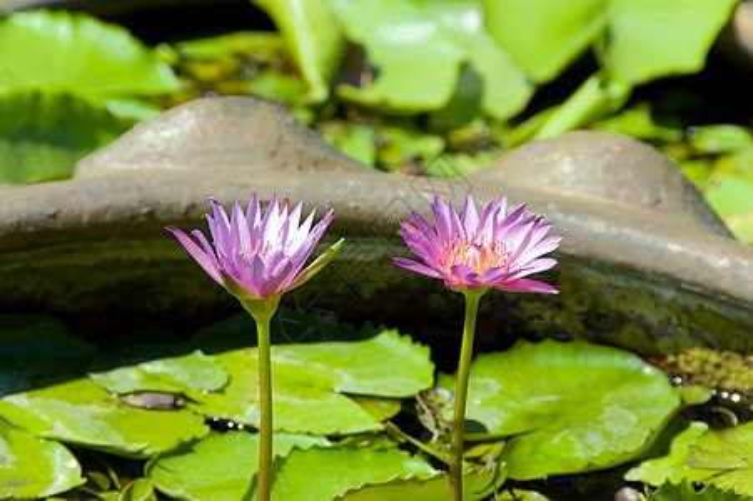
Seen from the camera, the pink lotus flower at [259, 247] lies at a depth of 102 cm.
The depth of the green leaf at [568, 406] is 132 cm.
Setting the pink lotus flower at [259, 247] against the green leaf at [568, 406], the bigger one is the green leaf.
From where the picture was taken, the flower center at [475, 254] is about 101 cm away.
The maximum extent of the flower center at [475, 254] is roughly 4 cm.
